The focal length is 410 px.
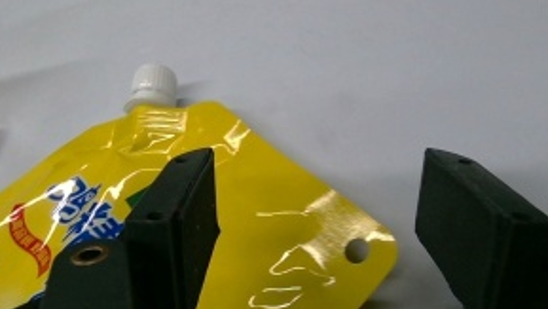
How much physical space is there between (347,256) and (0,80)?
10.83 inches

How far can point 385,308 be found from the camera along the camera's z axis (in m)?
0.117

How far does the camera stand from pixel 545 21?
15.2 centimetres

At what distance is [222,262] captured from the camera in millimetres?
137

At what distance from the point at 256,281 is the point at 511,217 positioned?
3.29 inches

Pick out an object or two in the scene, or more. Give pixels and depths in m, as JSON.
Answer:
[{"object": "pouch", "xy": [279, 213], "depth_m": 0.140}]

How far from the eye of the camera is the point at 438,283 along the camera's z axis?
0.116 meters

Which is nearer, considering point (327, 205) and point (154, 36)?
point (327, 205)

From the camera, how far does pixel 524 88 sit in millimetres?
140

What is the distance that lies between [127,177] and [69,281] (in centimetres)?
10.3

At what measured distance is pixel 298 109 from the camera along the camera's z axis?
17.2cm

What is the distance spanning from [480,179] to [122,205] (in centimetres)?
12.2

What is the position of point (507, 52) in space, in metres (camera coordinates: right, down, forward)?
(0.086, -0.038, 0.151)

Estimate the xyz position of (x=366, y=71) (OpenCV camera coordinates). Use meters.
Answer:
(0.038, -0.034, 0.170)

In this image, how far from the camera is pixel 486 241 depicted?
0.232 feet

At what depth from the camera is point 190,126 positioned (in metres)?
0.168

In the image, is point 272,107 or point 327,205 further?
point 272,107

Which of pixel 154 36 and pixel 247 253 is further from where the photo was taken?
pixel 154 36
